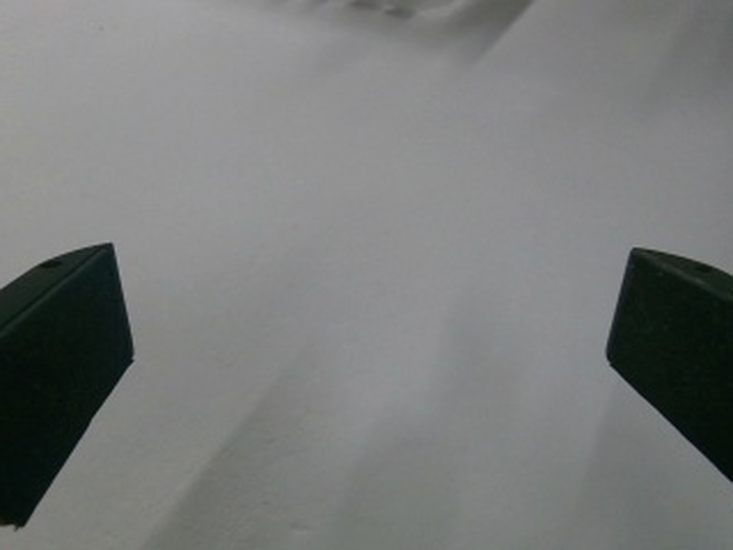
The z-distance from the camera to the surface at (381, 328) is 14.9 centimeters.
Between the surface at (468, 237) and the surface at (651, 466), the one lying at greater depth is the surface at (468, 237).
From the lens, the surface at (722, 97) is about 22.9 centimeters away.
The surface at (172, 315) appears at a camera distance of 15.1 centimeters.
